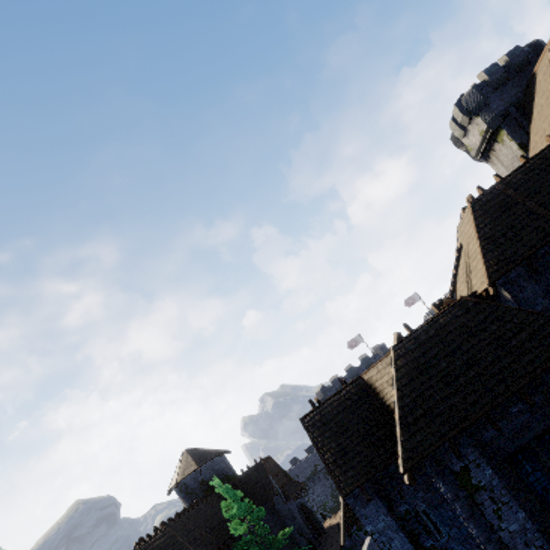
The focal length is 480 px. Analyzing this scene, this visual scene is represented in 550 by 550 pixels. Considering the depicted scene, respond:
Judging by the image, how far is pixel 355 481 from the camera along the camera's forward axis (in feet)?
52.9

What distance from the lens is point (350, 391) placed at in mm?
18604

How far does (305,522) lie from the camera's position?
39.6 m

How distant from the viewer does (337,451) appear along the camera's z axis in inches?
678

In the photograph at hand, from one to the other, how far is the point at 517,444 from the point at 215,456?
34.4 metres

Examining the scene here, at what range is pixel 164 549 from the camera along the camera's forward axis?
2973cm

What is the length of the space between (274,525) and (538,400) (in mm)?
32373

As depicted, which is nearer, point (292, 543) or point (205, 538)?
point (205, 538)

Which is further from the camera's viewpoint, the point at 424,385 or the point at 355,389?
the point at 355,389

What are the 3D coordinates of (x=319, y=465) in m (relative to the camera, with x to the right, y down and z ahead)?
(6.49, 27.62, 65.80)

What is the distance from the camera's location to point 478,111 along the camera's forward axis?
132 ft

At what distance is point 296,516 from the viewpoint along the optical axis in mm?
39198

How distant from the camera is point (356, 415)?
17783 mm

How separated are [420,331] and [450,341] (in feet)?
3.74

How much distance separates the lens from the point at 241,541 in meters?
29.9

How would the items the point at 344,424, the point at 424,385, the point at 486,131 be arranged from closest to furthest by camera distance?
the point at 424,385 → the point at 344,424 → the point at 486,131

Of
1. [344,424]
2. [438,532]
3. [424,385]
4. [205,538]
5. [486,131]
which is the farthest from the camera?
[486,131]

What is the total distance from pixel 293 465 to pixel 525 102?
184ft

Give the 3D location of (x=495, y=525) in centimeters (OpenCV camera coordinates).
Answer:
(637, 725, 1247)

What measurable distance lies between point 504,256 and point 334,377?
5039 cm

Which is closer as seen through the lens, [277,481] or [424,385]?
[424,385]

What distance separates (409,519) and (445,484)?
3637 mm

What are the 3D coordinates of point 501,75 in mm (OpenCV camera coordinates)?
(18386, -15681, 39730)
